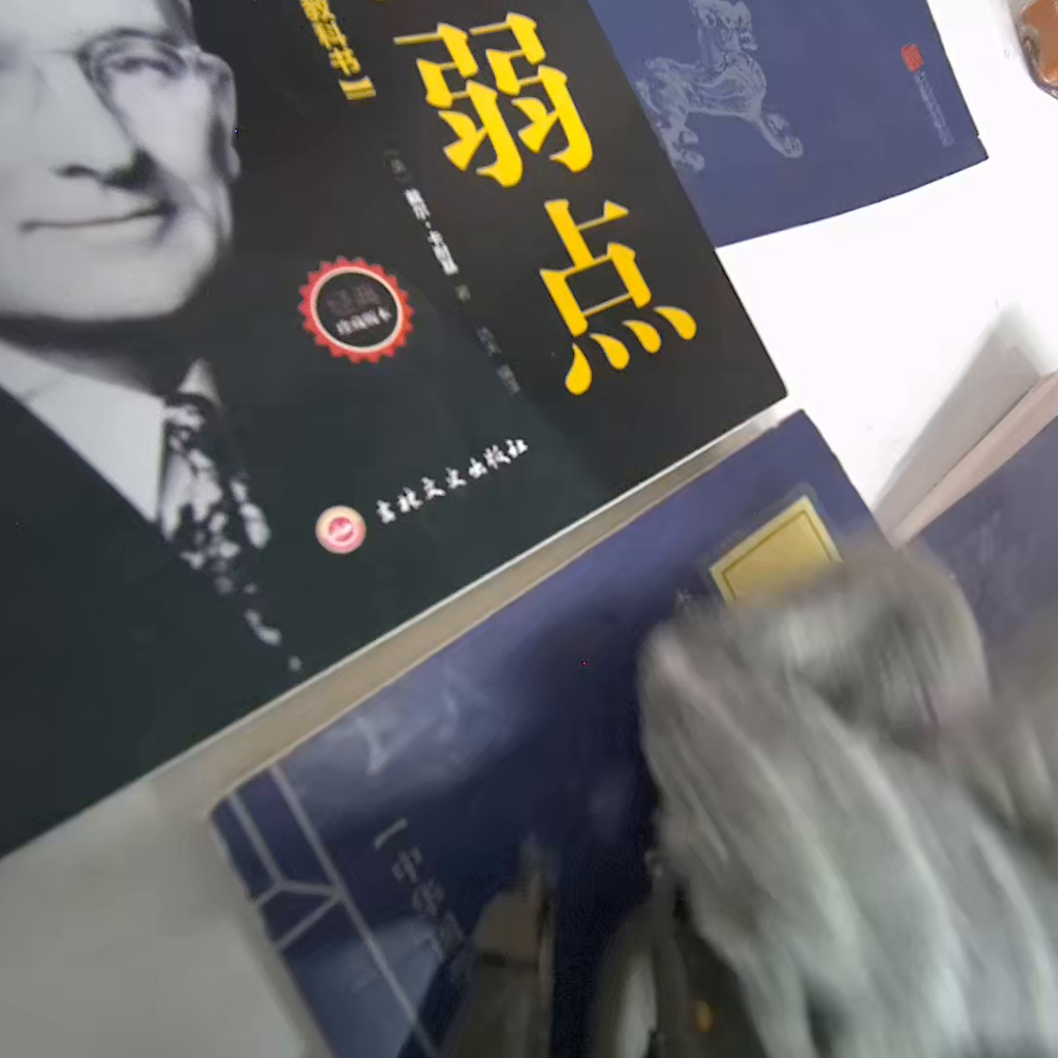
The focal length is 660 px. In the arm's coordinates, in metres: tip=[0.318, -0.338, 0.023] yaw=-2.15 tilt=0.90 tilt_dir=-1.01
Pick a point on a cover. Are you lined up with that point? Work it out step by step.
Cover: pixel (194, 291)
Going straight down, the gripper lands at: (591, 885)
Offset right in the picture: about -0.063 m
Offset up in the picture: about 0.076 m
Picture right, in the arm's axes = (cos(yaw), sin(yaw)) = (cos(-2.15), sin(-2.15)) = (-0.547, -0.837)
Picture up, in the arm's axes = (-sin(yaw), cos(yaw)) = (0.837, -0.547)
Move = offset right * picture right + offset up * picture up = -0.063 * (-0.547, -0.837) + 0.076 * (0.837, -0.547) = (0.098, 0.011) m
Target = tip + move = (0.318, -0.338) + (0.098, 0.011) = (0.416, -0.327) m
Length of the move = sqrt(0.098^2 + 0.011^2) = 0.099 m
Lined up (within 0.02 m)? 0.099 >= 0.02, so no
